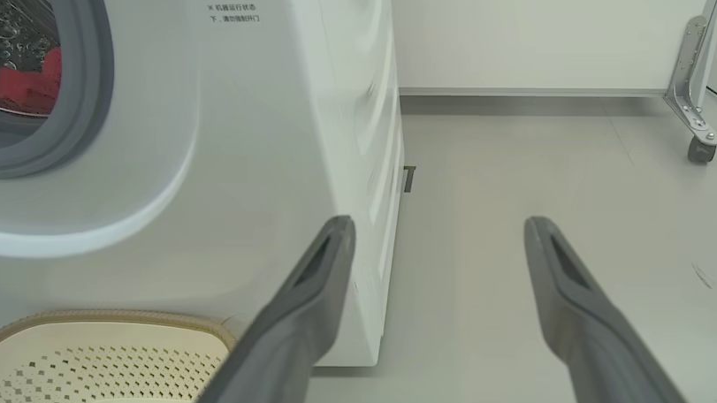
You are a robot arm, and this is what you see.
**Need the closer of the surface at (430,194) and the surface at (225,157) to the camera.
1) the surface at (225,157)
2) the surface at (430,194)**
1) the surface at (225,157)

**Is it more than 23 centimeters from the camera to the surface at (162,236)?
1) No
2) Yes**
2) Yes

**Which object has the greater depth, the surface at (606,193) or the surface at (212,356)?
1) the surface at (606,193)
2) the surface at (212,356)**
1) the surface at (606,193)

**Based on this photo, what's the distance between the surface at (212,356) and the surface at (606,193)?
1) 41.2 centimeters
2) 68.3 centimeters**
2) 68.3 centimeters

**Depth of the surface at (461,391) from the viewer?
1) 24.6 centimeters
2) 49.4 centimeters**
2) 49.4 centimeters

